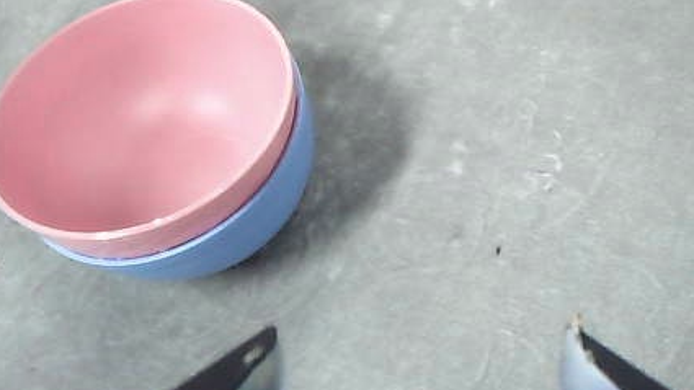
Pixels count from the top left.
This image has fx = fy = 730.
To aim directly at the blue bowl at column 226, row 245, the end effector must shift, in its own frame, down.
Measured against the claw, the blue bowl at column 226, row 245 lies left.
